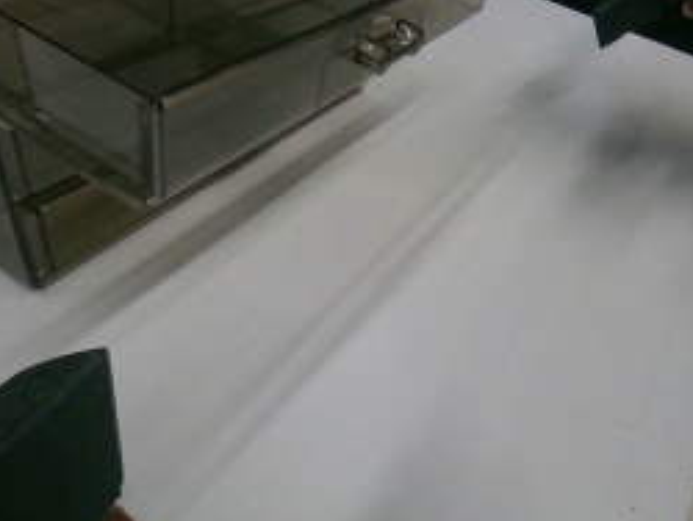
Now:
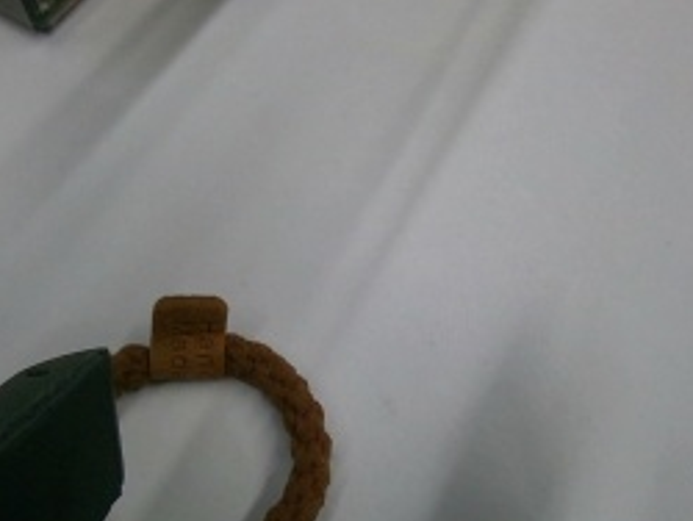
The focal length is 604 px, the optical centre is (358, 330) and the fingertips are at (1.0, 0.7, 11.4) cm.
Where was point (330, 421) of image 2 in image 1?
out of view
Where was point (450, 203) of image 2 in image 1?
[293, 424]
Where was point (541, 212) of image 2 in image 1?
[364, 436]
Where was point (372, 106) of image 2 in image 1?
[252, 353]
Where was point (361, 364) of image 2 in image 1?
out of view
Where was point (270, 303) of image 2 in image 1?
[137, 478]
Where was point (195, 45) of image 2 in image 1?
[138, 304]
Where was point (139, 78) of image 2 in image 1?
[92, 322]
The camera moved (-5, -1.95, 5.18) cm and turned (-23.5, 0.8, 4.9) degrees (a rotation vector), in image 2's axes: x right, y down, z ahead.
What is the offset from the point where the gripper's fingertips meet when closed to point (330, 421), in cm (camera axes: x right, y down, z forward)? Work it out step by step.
Match in image 1: out of view, so can't triangulate
Estimated depth ≈ 13.0 cm
Right of the camera = (x − centre x) × depth ÷ focal length = (330 − 358) × 13.0 ÷ 604 = -0.6 cm
Down from the camera = (y − centre y) × depth ÷ focal length = (421 − 330) × 13.0 ÷ 604 = 2.0 cm
Offset = (right, down, depth) − fingertips = (-0.6, 2.0, 13.0) − (1.0, 0.7, 11.4) = (-1.6, 1.3, 1.6) cm
If I closed now, would that point be between the fingertips? maybe
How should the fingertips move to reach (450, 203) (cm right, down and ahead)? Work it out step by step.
Match in image 1: (293, 424)
Lens distortion: small
Corrected for the turn = (293, 424) rotated by (23.5, -0.8, -4.9) degrees = (281, 178)
Disparity in x = 281 − 450 = -169 px
Pixels from centre = 281 − 358 = -77 px
Depth = (focal length × move right − pixels from centre × move ahead) ÷ disparity = (604 × (-5) − (-77) × 5.18) ÷ (-169) = (-3020 − (-398.86)) ÷ (-169) = -2621.14 ÷ (-169) = 15.5 cm
Right of the camera = (x − centre x) × depth ÷ focal length = (450 − 358) × 15.5 ÷ 604 = 2.4 cm
Down from the camera = (y − centre y) × depth ÷ focal length = (203 − 330) × 15.5 ÷ 604 = -3.3 cm
Offset = (right, down, depth) − fingertips = (2.4, -3.3, 15.5) − (1.0, 0.7, 11.4) = (1.4, -4.0, 4.1) cm
If I closed now, would that point be between the fingertips? no
